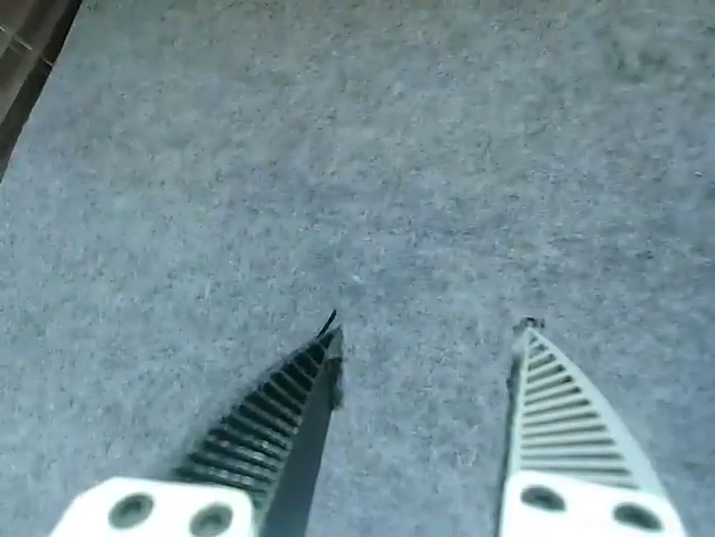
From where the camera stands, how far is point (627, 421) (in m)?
0.192

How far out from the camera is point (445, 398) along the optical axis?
0.716 feet

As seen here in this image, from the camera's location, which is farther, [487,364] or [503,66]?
[503,66]

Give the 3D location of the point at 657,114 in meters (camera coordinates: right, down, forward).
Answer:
(0.131, -0.066, 0.220)

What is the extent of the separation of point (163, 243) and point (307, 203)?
9.7cm

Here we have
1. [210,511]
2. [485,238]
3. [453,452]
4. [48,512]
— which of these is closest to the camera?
[210,511]

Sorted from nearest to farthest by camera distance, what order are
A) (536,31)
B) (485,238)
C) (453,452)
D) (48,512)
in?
(453,452) → (485,238) → (536,31) → (48,512)

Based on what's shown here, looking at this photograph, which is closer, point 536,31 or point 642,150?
point 642,150

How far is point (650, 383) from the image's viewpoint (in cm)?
19.2

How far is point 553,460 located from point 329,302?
0.578ft

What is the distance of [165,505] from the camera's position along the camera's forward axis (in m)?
0.075

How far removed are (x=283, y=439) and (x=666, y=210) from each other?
0.189 metres

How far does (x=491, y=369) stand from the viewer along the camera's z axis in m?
0.215

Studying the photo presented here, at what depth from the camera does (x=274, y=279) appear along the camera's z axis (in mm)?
268

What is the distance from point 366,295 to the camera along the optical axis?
24.6cm

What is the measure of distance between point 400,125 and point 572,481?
21.9cm

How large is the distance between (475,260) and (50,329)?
10.43 inches

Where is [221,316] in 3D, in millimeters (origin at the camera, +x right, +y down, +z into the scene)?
(-73, 26, 274)

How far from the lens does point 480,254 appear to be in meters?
0.231

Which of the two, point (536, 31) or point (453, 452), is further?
point (536, 31)

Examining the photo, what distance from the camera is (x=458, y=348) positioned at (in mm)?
222

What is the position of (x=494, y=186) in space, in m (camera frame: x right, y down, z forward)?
(0.065, -0.038, 0.238)

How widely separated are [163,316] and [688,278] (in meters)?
0.258
